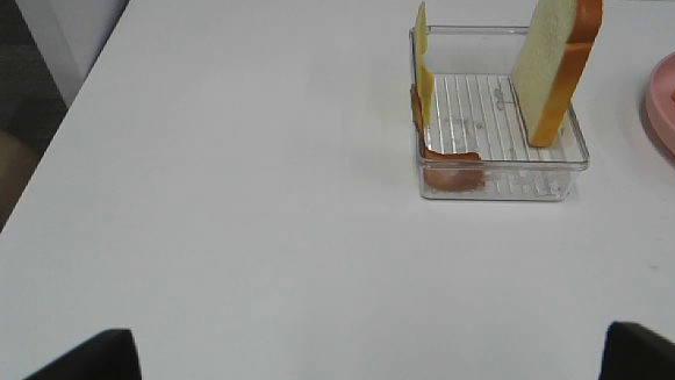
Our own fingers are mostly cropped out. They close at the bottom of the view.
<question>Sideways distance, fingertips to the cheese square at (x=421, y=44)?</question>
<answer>right by 5.2 centimetres</answer>
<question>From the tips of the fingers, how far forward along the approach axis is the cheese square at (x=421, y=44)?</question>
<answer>43.1 centimetres</answer>
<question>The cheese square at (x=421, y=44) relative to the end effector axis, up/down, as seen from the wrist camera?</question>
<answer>up by 3.3 centimetres</answer>
